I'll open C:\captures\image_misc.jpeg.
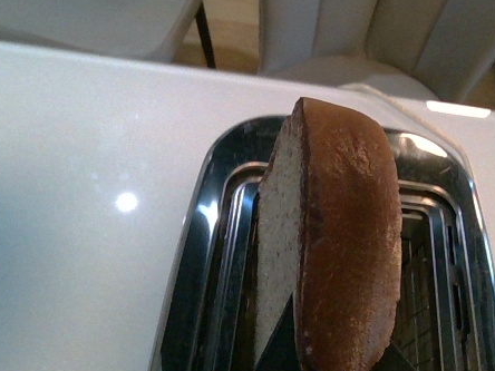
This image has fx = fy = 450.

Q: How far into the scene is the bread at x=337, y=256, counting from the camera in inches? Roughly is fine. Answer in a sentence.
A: The depth is 3 in.
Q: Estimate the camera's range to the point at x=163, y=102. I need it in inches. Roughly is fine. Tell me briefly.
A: Depth: 20 in.
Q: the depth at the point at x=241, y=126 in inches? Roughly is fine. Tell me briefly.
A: Approximately 10 in.
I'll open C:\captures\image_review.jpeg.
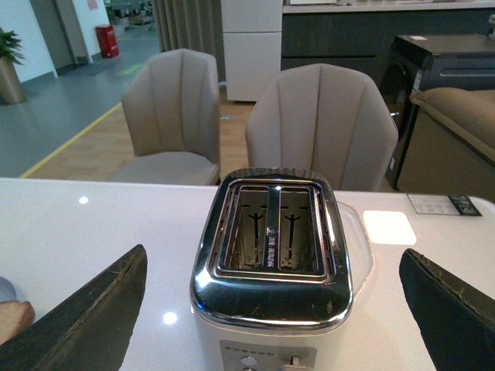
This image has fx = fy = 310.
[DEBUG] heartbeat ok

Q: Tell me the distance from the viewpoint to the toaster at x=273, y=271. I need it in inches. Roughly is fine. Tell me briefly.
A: Estimated at 11 in.
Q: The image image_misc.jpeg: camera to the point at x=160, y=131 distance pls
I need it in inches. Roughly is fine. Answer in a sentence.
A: It's roughly 19 in from the lens.
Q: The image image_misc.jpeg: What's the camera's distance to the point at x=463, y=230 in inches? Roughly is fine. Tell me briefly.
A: 8 in from the camera.
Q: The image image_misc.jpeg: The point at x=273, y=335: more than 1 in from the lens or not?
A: yes
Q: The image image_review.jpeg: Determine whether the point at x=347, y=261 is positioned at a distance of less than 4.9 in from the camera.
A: no
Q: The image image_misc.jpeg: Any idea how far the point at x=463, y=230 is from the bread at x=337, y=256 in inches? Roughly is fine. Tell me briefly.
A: approx 7 in
